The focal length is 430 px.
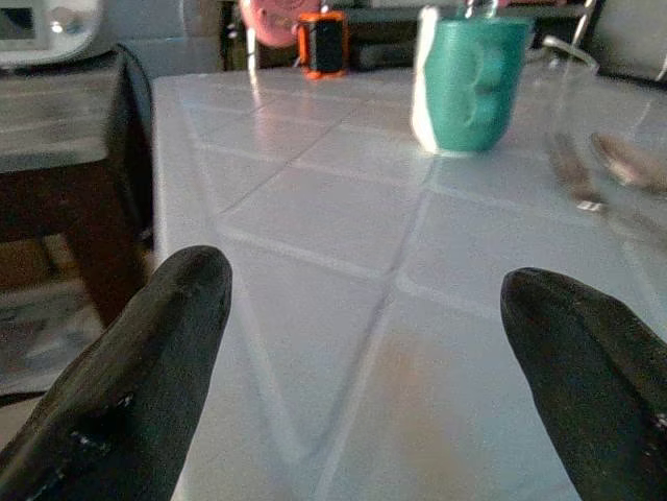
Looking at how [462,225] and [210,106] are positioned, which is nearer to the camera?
[462,225]

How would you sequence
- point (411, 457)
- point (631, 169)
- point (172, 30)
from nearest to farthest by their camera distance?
point (411, 457) → point (631, 169) → point (172, 30)

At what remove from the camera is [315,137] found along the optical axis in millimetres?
378

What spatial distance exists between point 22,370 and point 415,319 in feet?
2.857

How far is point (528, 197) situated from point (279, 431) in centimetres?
21.5

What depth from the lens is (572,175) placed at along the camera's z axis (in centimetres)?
29.0

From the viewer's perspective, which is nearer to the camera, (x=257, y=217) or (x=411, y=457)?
(x=411, y=457)

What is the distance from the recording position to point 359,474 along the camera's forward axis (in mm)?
116

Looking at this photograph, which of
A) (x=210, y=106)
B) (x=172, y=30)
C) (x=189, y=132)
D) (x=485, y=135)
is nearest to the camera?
(x=485, y=135)

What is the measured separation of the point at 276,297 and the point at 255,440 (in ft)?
0.221

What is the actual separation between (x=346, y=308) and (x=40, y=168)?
1.113 ft

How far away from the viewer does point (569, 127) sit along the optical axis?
40.1 cm

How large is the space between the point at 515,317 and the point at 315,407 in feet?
0.231

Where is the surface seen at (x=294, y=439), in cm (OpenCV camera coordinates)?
(-1.3, 5.7, 12.5)

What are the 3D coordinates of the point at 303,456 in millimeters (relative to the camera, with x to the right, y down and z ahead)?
(-10, 60, 120)

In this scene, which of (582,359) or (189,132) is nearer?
(582,359)

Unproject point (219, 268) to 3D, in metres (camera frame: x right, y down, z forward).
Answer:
(-0.027, 0.005, 0.095)

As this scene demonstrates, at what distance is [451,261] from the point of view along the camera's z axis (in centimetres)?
20.6

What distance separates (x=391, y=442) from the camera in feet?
0.407

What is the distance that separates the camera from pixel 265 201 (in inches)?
10.39

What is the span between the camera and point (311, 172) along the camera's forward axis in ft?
0.998

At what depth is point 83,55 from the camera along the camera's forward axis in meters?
0.676

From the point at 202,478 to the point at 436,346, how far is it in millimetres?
89
